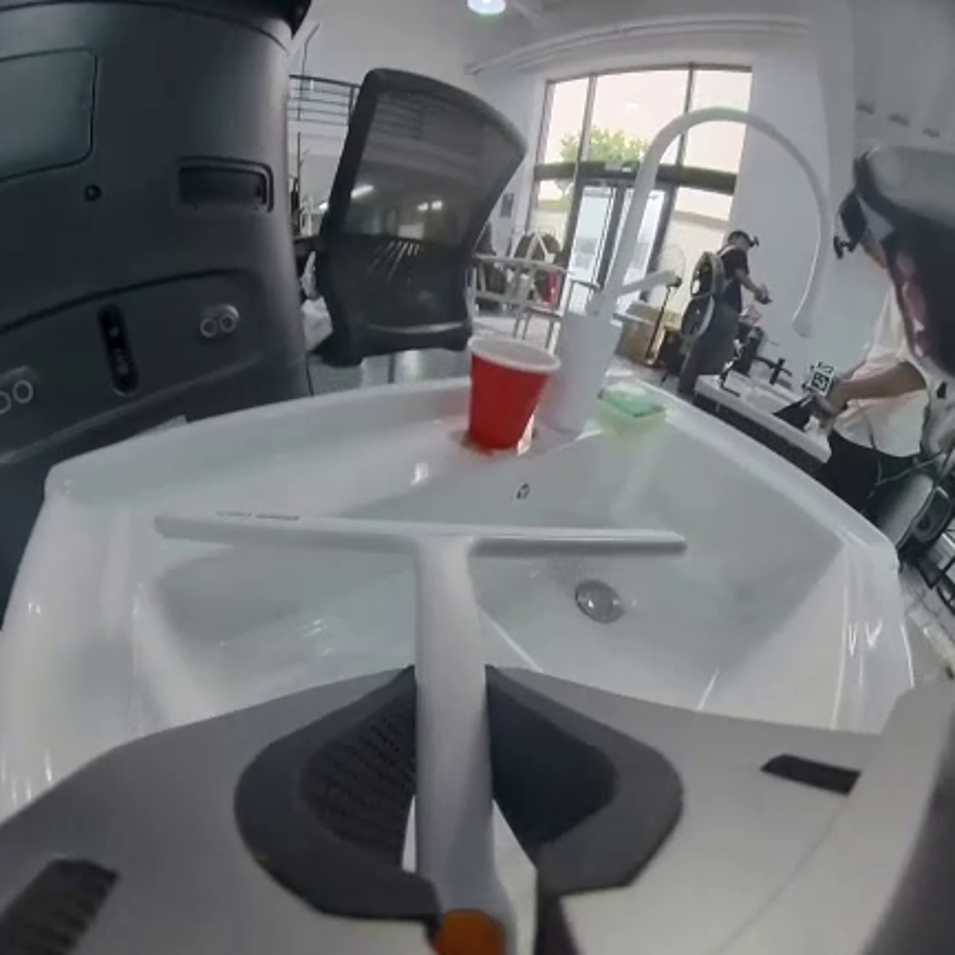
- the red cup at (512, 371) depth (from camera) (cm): 22.5
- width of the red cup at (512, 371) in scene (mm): 54
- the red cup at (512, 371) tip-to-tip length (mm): 89
